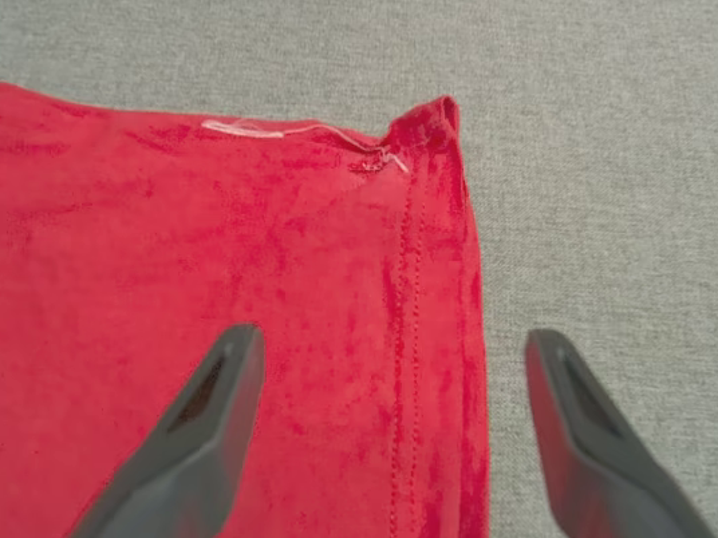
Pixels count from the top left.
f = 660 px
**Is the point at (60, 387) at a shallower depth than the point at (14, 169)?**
Yep

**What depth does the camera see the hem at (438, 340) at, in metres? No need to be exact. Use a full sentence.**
The hem at (438, 340) has a depth from the camera of 0.17 m.

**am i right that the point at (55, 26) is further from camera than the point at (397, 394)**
Yep

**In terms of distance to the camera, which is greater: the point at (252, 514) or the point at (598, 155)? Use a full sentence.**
Measured from the camera, the farther of the point at (252, 514) and the point at (598, 155) is the point at (598, 155).

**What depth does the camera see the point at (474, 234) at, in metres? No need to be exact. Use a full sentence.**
Along the camera's viewing axis, the point at (474, 234) is 0.20 m out.

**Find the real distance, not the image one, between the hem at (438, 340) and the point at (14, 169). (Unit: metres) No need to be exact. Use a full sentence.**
Measured in 3D, the distance from the hem at (438, 340) to the point at (14, 169) is 0.13 m.

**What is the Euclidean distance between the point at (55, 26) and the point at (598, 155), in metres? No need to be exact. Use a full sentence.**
The direct distance between the point at (55, 26) and the point at (598, 155) works out to 0.19 m.

